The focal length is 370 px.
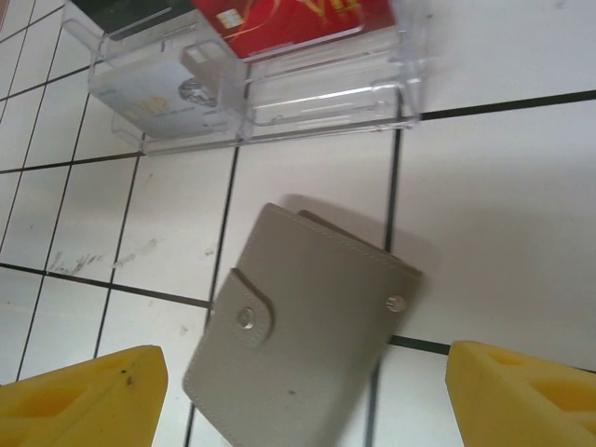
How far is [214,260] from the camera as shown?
215mm

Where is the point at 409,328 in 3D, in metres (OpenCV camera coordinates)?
(0.046, 0.041, 0.151)

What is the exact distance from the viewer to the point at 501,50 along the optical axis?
15.5 cm

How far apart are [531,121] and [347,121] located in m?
0.080

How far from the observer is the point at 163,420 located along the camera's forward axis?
208 mm

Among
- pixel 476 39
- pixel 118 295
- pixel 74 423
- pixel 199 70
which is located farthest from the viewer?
pixel 118 295

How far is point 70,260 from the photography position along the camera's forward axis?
0.973ft

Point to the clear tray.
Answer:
(326,93)

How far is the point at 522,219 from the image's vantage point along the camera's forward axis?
138 mm

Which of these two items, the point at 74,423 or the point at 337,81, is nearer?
the point at 74,423

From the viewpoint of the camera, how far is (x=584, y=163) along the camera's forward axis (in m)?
0.131

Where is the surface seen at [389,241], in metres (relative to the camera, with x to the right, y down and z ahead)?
(0.041, 0.006, 0.163)

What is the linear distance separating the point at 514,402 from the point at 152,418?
0.256ft

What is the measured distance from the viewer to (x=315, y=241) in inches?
6.62

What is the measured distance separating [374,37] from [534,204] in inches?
4.51

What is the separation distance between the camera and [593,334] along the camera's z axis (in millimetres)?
120

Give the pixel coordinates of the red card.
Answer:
(307, 23)

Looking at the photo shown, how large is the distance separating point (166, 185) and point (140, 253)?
0.050 metres

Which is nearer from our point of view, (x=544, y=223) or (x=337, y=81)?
(x=544, y=223)
